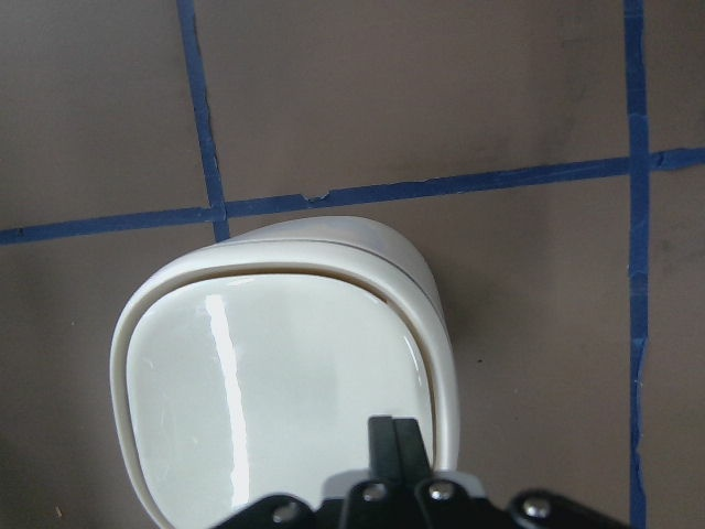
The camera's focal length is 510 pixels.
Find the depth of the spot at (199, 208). Around 30.8cm
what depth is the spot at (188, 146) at Around 30.1cm
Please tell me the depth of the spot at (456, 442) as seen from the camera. Around 18.6cm
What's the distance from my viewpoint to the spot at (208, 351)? Around 17.9cm
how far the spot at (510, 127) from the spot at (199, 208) Around 18.6cm
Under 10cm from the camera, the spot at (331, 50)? Nope
